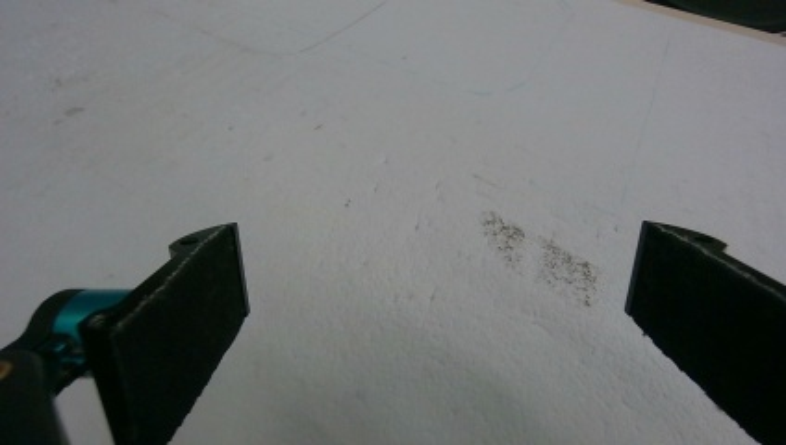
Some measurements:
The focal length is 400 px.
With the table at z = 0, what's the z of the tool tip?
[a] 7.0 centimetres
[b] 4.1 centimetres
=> b
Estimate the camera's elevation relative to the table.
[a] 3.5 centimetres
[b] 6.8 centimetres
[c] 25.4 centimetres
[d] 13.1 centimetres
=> d
